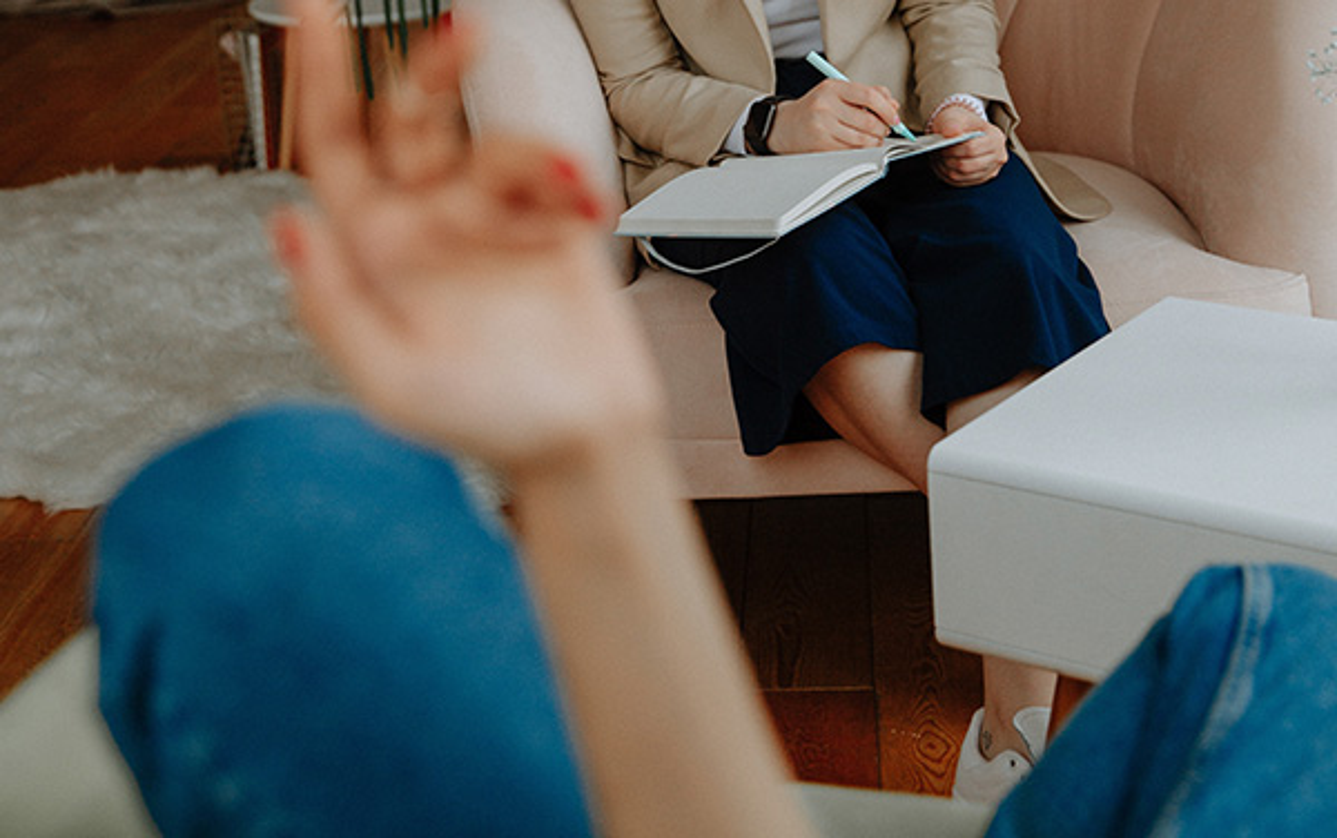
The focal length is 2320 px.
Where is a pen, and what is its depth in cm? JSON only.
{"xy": [843, 79], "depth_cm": 195.7}
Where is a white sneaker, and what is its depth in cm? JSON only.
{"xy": [999, 765], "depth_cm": 175.6}
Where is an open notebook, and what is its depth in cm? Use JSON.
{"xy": [765, 190], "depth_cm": 181.4}
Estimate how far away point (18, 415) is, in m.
2.54
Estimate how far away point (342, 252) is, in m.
0.97
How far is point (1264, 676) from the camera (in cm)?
118.3
